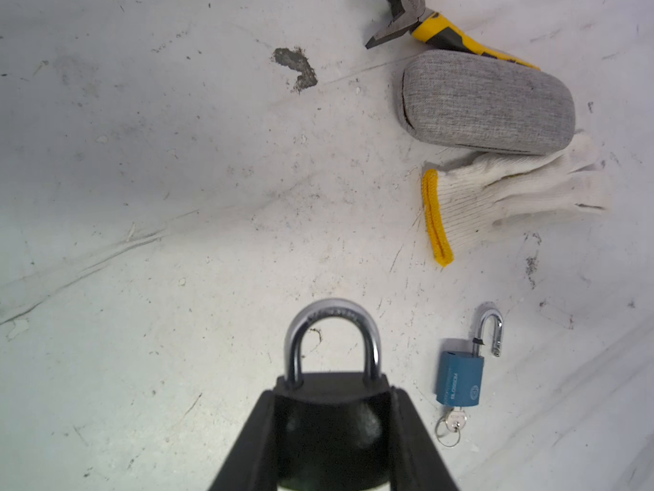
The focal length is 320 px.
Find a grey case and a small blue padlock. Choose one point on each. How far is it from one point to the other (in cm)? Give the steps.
Grey case: pixel (481, 103), depth ≈ 22.1 cm
Small blue padlock: pixel (462, 364), depth ≈ 24.1 cm
Offset in the image plane ≈ 17.7 cm
Depth offset = 24.1 − 22.1 = 2.0 cm
Straight-line distance = √(offset in the image plane² + depth offset²) = √(17.7² + 2.0²) = 17.8 cm
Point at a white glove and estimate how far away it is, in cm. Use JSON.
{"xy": [500, 188], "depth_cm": 25.7}
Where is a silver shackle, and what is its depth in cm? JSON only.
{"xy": [335, 306], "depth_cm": 10.8}
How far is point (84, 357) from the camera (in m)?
0.170
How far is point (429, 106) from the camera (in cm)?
21.2
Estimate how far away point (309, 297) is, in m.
0.214
